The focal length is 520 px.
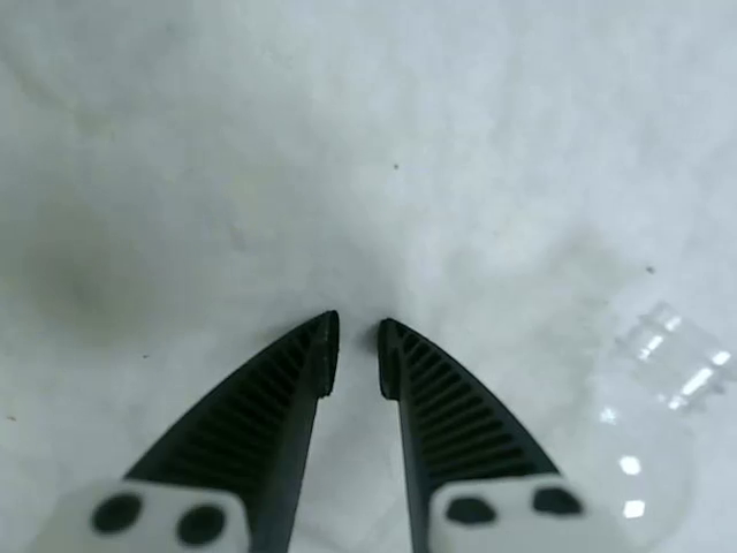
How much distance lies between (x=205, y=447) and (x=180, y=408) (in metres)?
0.059

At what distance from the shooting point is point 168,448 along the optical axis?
0.282 feet

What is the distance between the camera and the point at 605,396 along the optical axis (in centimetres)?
13.9

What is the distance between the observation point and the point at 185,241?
0.125 m

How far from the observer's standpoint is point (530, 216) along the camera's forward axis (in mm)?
122

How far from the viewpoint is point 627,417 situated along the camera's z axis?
0.141 metres

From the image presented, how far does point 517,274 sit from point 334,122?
5.6 cm

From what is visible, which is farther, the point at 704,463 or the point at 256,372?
the point at 704,463

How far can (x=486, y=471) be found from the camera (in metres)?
0.083

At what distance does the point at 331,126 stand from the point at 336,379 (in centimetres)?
6.4

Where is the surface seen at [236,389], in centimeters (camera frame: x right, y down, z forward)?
(-2.4, 2.3, 10.0)

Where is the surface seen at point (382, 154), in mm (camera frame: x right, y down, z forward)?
(5, -26, 119)

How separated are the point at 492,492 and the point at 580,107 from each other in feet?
0.275

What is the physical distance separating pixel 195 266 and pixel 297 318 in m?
0.028

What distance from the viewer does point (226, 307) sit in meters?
0.131

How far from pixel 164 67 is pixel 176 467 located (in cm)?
8.1

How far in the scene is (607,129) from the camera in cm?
11.7

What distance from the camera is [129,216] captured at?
0.123 meters

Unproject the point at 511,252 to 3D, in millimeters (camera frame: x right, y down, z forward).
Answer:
(36, -4, 125)
